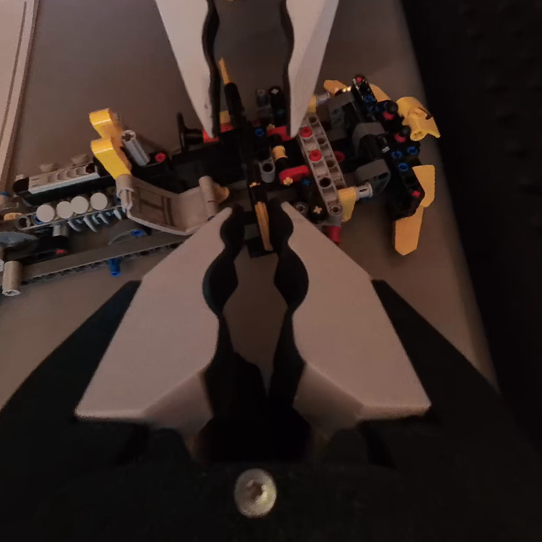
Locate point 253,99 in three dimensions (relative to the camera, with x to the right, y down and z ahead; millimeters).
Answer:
(-12, -114, 225)

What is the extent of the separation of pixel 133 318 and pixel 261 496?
0.160 ft

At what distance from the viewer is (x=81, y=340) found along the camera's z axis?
0.078m

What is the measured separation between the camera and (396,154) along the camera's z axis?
0.554ft

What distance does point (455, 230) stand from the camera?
0.605 feet

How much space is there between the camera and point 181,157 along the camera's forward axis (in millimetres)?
170

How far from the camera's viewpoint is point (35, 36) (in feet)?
0.855

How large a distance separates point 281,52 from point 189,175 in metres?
0.135

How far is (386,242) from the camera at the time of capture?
0.184 m

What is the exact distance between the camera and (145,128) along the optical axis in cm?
22.1

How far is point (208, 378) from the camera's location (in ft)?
0.235

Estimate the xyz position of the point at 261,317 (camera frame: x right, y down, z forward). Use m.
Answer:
(-0.005, 0.022, 0.174)

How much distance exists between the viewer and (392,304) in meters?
0.091

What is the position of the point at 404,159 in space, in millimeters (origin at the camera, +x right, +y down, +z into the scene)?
(65, -55, 170)
